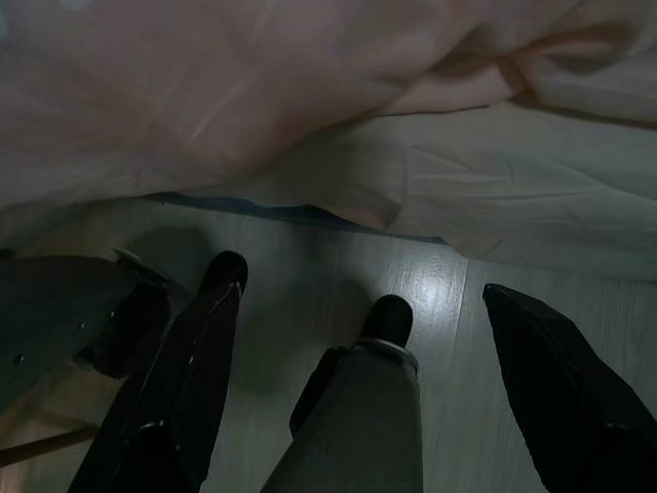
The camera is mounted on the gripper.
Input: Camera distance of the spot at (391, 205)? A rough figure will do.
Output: Somewhere near 0.28 m.
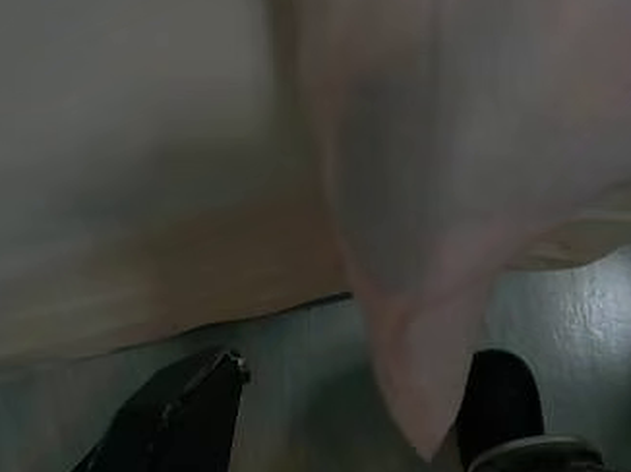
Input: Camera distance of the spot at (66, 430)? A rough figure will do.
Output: Somewhere near 0.68 m.
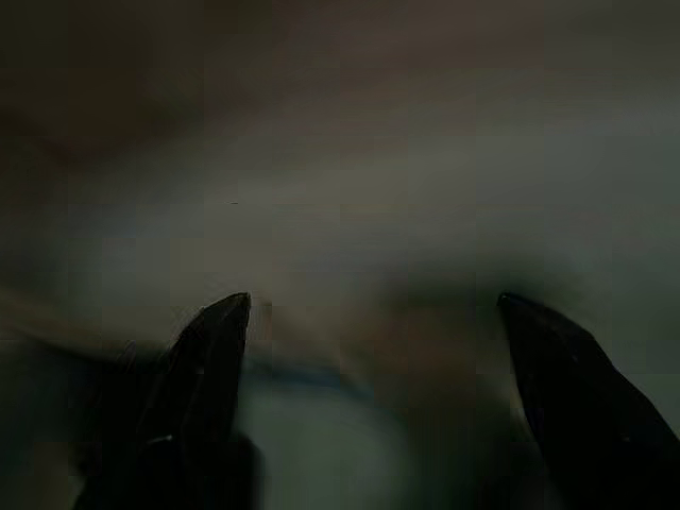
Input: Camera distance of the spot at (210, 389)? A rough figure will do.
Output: Somewhere near 0.08 m.
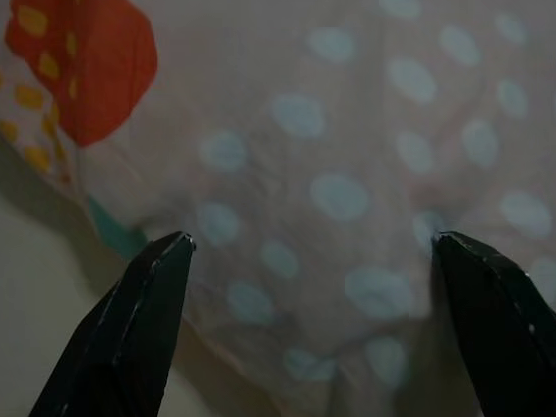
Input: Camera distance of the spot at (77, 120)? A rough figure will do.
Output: Somewhere near 0.13 m.
